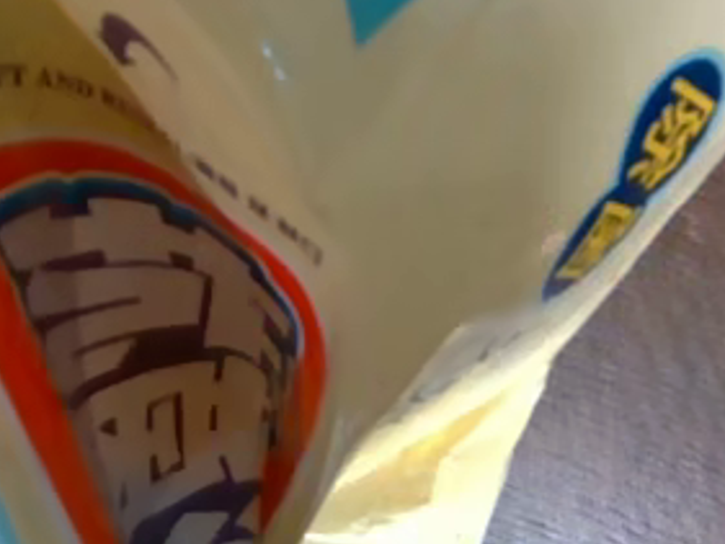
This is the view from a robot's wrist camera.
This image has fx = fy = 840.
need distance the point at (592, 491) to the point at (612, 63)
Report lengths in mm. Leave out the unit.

61

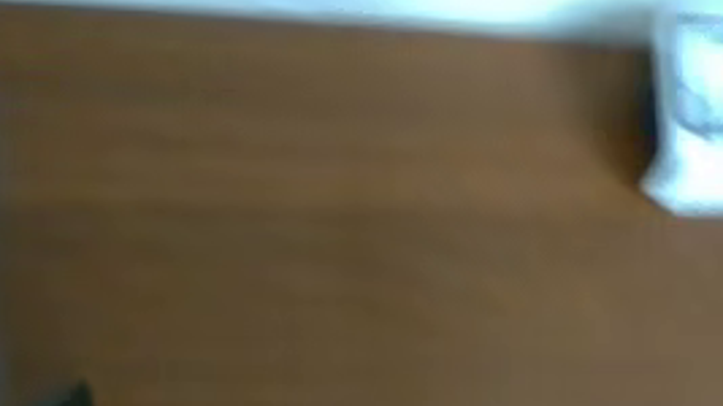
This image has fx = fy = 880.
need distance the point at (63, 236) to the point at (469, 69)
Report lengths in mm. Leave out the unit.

317

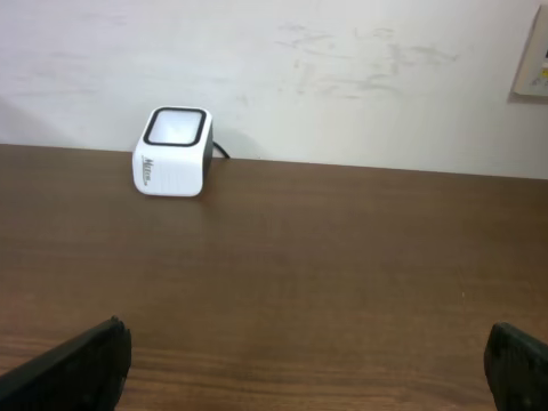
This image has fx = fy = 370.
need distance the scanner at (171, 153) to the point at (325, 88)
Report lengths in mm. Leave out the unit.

256

